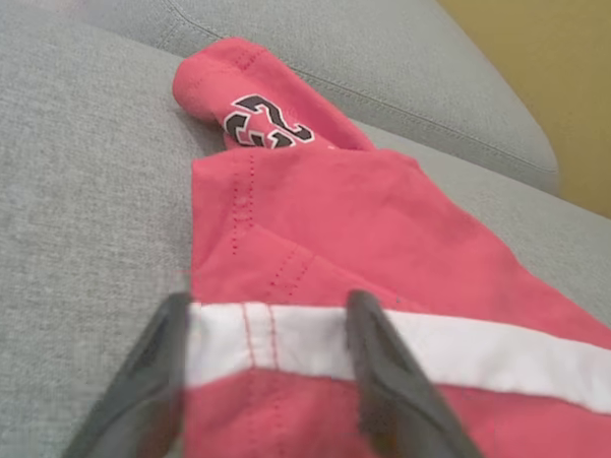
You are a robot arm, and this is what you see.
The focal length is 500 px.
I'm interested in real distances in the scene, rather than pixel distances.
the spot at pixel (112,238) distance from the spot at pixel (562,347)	13 centimeters
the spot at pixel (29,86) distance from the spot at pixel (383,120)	38 centimeters
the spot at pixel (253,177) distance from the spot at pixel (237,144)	3 centimeters
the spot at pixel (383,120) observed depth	51 centimeters
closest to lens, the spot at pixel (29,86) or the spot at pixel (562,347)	The spot at pixel (562,347)
